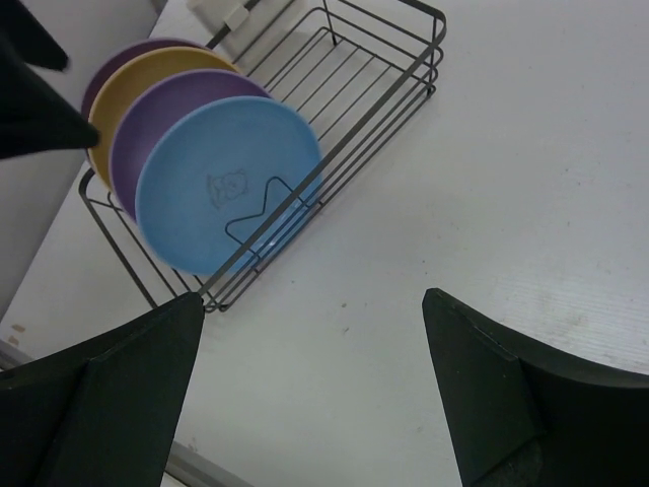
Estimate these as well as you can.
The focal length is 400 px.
| camera proximity the surface at column 160, row 451 vs the surface at column 382, row 171 | surface at column 160, row 451 |
| depth reading for the light blue plate @ column 229, row 183 (centimetres) | 40 |
| nearer to lens (the surface at column 487, row 48 / the surface at column 58, row 74) | surface at column 487, row 48 |
| the surface at column 145, row 400 vs the surface at column 385, row 40 nearer | surface at column 145, row 400 |
| the surface at column 133, row 90 range from camera (centimetres) | 39 |
| real distance the light blue plate @ column 229, row 183 to the surface at column 133, row 90 (centimetres) | 13 |
| measured distance the surface at column 145, row 400 to the surface at column 487, row 48 (centimetres) | 53 |
